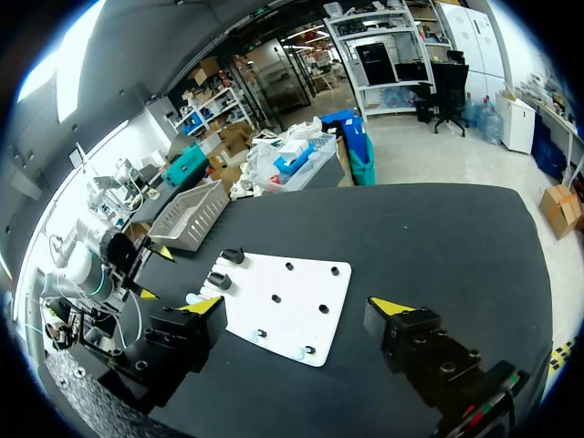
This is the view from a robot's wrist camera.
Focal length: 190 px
Query: Depth to point <256, 142>, please.
Result: approximately 4.1 feet
Query: Depth estimate for point <432, 268>, please.
Result: approximately 0.7 feet
Query: Compute the depth of point <185, 97> in camera coordinates.
Result: approximately 9.3 feet
Query: What's the distance to point <345, 328> from the camera position?
Result: approximately 0.7 feet
Query: Give me the range from the camera to point <141, 138>.
Result: approximately 10.1 feet
Query: What distance separates point <380, 97> from the camera?
Result: approximately 7.5 feet
Query: Estimate how far from the lens point <263, 310> is.
Result: approximately 0.9 feet
